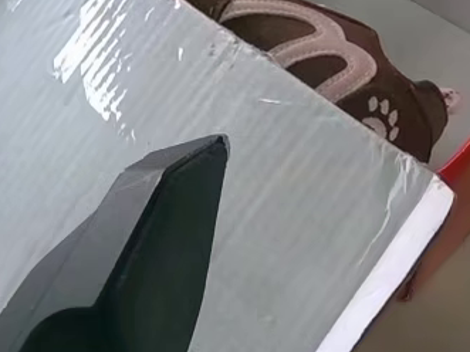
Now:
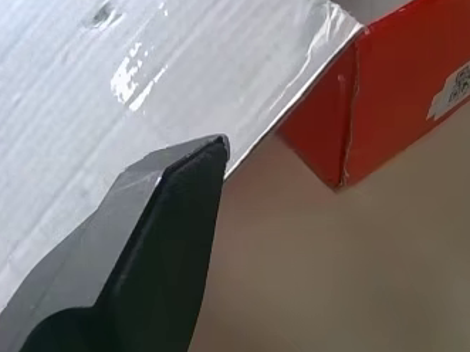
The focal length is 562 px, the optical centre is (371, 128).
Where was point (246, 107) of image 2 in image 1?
[332, 267]
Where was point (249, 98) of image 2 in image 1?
[333, 258]
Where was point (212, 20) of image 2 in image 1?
[281, 178]
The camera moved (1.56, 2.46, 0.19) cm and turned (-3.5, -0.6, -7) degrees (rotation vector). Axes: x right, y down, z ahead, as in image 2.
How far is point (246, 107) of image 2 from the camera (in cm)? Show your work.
Match in image 1: (332, 267)
Lens distortion: small
With the camera's turn undone = (332, 267) rotated by (3.5, 0.6, 7) degrees = (324, 226)
Disparity in y = 226 - 107 = 119 px
Pixels from centre = 226 - 128 = 98 px
Depth = (focal length * move down - pixels from centre * move ahead) / disparity = (562 * 2.46 - 98 * 0.19) / 119 = (1382.52 - 18.62) / 119 = 1363.9 / 119 = 11.5 cm
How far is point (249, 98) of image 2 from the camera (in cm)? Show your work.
Match in image 1: (333, 258)
Lens distortion: small
With the camera's turn undone = (333, 258) rotated by (3.5, 0.6, 7) degrees = (326, 217)
Disparity in y = 217 - 98 = 119 px
Pixels from centre = 217 - 128 = 89 px
Depth = (focal length * move down - pixels from centre * move ahead) / disparity = (562 * 2.46 - 89 * 0.19) / 119 = (1382.52 - 16.91) / 119 = 1365.61 / 119 = 11.5 cm
